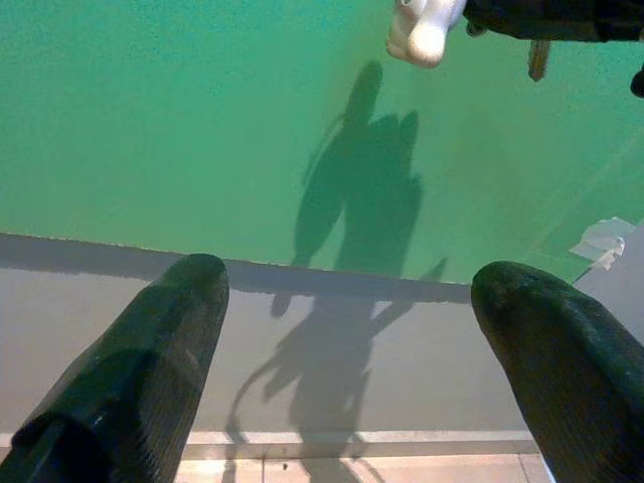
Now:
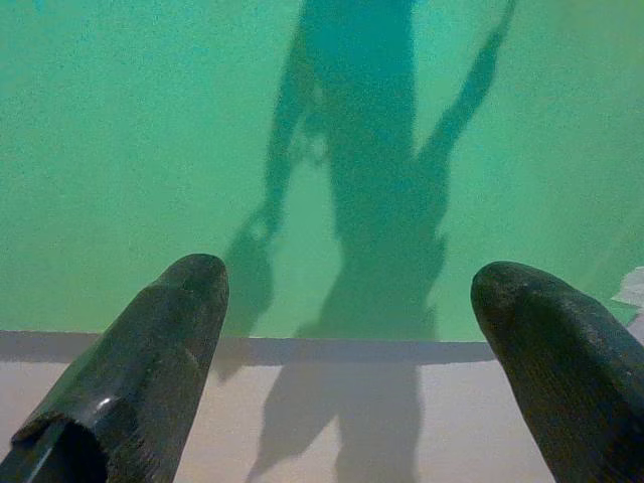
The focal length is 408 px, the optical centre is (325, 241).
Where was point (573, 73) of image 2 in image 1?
out of view
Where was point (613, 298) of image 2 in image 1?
[571, 250]
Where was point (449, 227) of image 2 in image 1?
[425, 154]
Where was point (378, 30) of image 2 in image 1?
out of view
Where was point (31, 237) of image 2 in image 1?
out of view
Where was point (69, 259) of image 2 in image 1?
out of view
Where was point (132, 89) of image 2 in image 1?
out of view
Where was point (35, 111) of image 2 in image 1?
out of view
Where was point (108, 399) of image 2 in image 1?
on the gripper
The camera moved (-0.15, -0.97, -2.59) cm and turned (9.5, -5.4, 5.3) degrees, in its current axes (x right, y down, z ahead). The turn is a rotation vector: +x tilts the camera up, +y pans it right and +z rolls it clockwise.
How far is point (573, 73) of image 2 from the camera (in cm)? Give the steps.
In image 1: out of view, so can't triangulate
Estimated depth ≈ 23.6 cm
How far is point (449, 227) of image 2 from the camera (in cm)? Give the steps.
In image 1: (425, 154)
Lens distortion: small
Corrected for the turn = (425, 154) rotated by (-9.5, 5.4, -5.3) degrees = (459, 211)
Parallax in y = 211 - 227 = -16 px
Pixels from centre = 211 - 241 = -30 px
Depth = (focal length * move down - pixels from centre * move ahead) / parallax = (408 * (-0.97) - (-30) * (-2.59)) / (-16) = (-395.76 - 77.7) / (-16) = -473.46 / (-16) = 29.6 cm
